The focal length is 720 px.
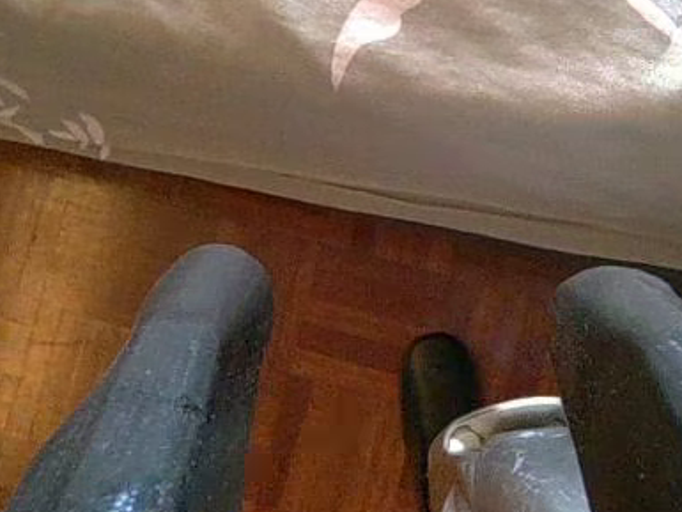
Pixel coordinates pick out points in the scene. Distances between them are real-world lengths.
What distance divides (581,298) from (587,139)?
20.3cm

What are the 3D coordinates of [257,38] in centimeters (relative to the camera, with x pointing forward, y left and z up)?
(28.4, 3.3, 8.6)

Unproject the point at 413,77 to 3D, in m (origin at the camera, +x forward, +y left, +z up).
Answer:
(0.278, -0.028, 0.069)

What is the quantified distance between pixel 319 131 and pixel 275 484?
47.5 cm

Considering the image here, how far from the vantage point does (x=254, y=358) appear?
9.1 cm

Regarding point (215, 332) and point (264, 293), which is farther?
point (264, 293)

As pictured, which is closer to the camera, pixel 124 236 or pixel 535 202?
pixel 535 202

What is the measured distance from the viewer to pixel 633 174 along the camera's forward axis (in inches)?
11.75

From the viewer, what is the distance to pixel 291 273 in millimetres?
709

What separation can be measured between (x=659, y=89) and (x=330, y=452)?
21.02 inches

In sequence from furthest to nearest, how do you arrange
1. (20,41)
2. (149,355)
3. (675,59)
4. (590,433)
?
(20,41) → (675,59) → (590,433) → (149,355)

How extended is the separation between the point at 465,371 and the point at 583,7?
454 millimetres

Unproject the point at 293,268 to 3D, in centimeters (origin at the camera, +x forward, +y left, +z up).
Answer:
(70.8, 4.8, -1.3)

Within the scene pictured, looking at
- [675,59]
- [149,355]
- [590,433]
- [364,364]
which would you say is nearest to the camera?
[149,355]

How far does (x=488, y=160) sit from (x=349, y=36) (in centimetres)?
8.6

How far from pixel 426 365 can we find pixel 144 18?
0.45 meters

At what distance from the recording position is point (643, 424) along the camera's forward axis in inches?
2.91

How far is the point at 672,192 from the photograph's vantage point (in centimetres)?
30.4

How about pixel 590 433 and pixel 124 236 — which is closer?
pixel 590 433

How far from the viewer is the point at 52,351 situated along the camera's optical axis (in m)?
0.73

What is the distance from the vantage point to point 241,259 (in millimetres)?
99

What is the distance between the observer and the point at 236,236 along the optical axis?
71.5 centimetres

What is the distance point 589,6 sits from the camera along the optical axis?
9.82 inches
